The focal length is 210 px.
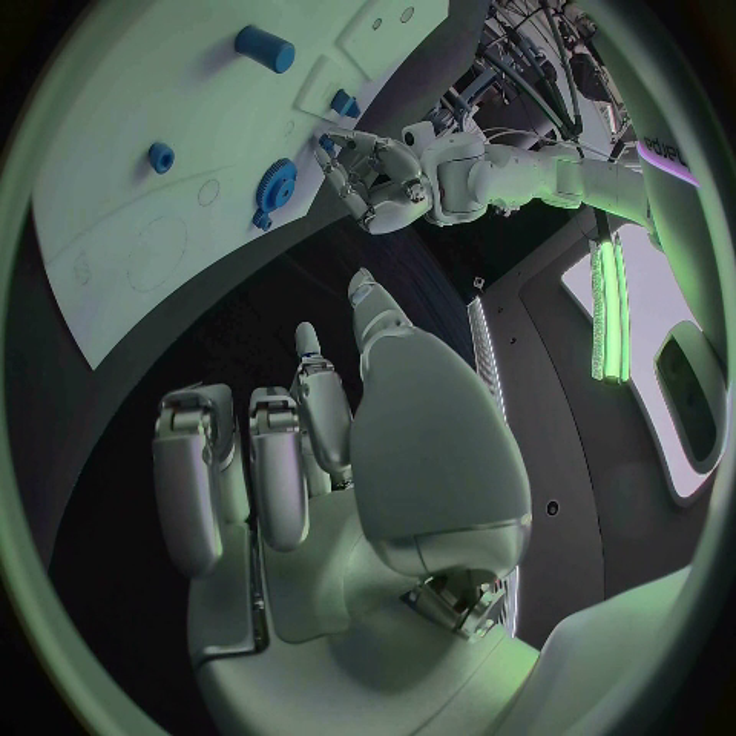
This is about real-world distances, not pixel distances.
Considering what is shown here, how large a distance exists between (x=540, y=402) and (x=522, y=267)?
1799mm

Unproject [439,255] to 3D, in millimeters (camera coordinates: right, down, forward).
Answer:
(1058, -1243, 2580)

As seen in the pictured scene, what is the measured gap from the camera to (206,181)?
118 millimetres

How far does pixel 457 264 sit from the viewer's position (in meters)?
2.64

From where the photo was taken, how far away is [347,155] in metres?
0.32

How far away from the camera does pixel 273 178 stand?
0.18 meters

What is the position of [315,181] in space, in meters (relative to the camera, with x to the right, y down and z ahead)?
(-0.083, -0.260, 0.300)

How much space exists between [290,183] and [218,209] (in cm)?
9.4

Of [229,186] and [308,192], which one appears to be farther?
[308,192]

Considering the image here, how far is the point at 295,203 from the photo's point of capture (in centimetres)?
29.7

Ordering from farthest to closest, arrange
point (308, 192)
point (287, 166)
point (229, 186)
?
point (308, 192)
point (287, 166)
point (229, 186)

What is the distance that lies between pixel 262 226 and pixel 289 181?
0.194 ft

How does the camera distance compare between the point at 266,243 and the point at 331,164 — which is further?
the point at 266,243

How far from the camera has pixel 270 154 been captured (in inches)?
6.38

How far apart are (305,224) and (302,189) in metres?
0.17

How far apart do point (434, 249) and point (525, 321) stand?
1389 millimetres

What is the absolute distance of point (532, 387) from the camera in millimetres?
1605

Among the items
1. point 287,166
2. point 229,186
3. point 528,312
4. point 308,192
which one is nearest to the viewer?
point 229,186

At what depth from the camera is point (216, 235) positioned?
179mm

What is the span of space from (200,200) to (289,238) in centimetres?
31.5

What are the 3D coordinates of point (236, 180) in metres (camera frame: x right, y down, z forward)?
(-0.124, -0.148, 0.149)

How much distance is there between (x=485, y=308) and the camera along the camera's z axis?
2.63 meters

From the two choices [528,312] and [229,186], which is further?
[528,312]
